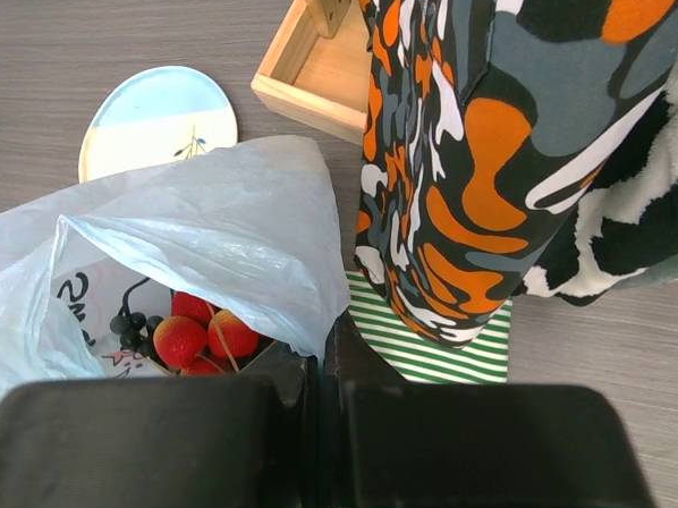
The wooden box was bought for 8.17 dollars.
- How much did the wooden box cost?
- 8.17 dollars
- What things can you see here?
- Plate, wooden box, patterned fabrics, striped cloth, plastic sheet, red fruit-like items, dark berry-like items
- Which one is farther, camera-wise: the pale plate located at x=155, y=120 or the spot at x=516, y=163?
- the pale plate located at x=155, y=120
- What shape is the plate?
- Round
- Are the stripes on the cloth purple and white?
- No, they're green and white.
